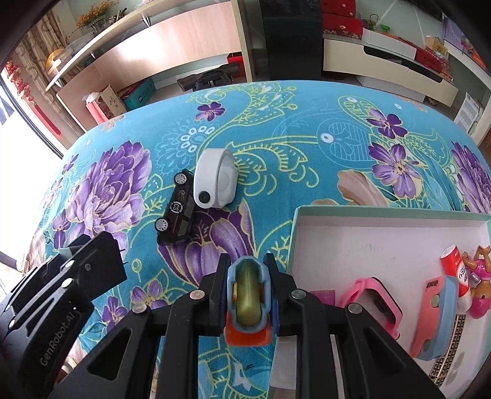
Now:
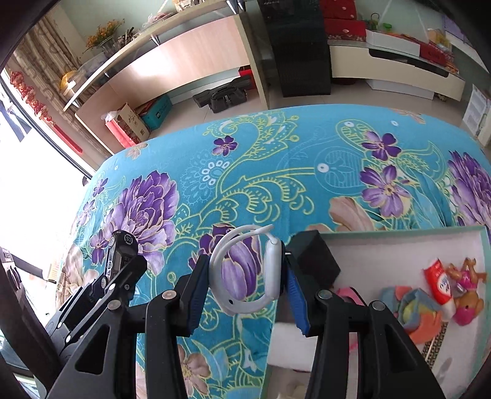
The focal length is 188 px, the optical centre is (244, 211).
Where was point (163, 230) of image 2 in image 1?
[128, 206]
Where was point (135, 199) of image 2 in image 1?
[103, 172]
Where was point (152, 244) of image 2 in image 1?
[115, 223]
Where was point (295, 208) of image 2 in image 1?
[296, 180]
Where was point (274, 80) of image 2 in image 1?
[262, 70]
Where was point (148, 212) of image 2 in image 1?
[115, 187]
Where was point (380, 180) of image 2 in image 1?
[389, 158]
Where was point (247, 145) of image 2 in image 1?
[237, 110]
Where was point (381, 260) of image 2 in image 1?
[400, 245]
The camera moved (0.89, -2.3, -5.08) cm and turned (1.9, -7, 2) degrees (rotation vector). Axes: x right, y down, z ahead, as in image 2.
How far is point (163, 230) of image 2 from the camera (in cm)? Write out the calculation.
Match in image 1: (128, 206)
Lens distortion: too large to triangulate
Depth by eye: about 26.0 cm
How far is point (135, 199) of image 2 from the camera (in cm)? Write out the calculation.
Match in image 1: (103, 172)
Lens distortion: too large to triangulate
Depth by eye: about 31.3 cm
